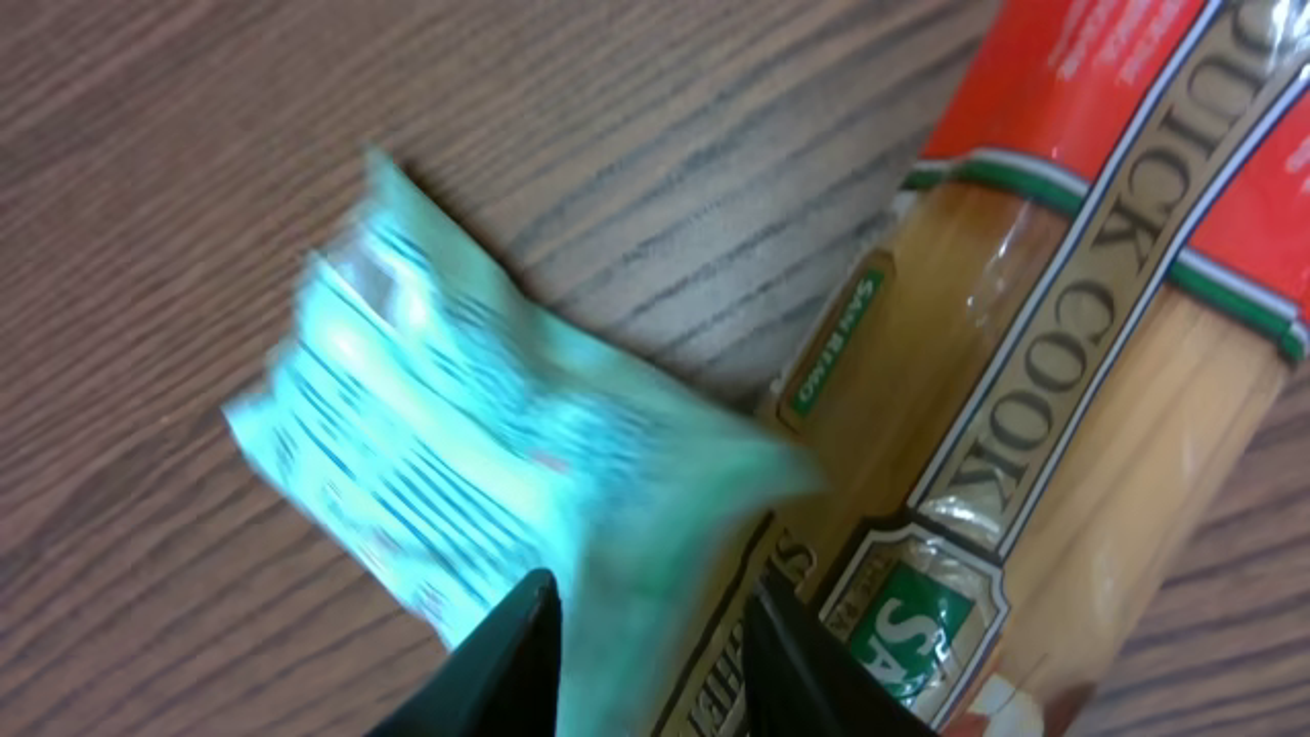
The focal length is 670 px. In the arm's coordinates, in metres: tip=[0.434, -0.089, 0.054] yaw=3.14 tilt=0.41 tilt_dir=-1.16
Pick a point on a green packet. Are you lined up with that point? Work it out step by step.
Green packet: pixel (494, 451)
Where the gripper would land: (674, 546)
Gap right in the image ≈ -0.045 m
Gap up in the image ≈ 0.012 m
Image right, in the arm's axes = (cos(yaw), sin(yaw)) = (cos(3.14), sin(3.14)) = (-1.000, 0.002)
Image up, in the arm's axes = (-sin(yaw), cos(yaw)) = (-0.002, -1.000)
Move = gap right * image right + gap up * image up = -0.045 * (-1.000, 0.002) + 0.012 * (-0.002, -1.000) = (0.045, -0.012) m
Goal = tip + move = (0.434, -0.089) + (0.045, -0.012) = (0.479, -0.101) m
Length of the move = sqrt(0.045^2 + (-0.012)^2) = 0.047 m
Lined up (within 0.02 m)? 0.047 >= 0.02, so no
